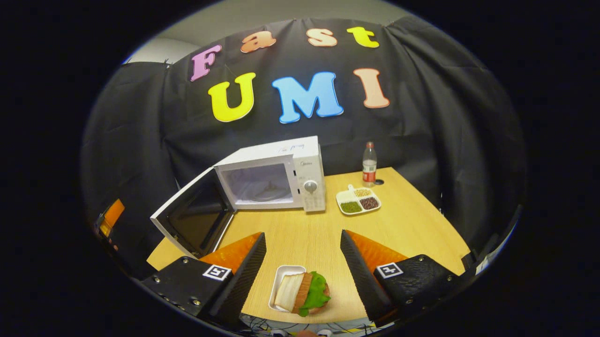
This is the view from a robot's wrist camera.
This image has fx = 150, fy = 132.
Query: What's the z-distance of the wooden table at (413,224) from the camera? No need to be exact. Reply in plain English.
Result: The wooden table at (413,224) sits about 35 centimetres away.
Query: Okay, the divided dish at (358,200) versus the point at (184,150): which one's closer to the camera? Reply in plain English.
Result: the divided dish at (358,200)
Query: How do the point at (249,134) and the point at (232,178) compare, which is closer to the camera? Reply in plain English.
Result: The point at (232,178) is closer to the camera.
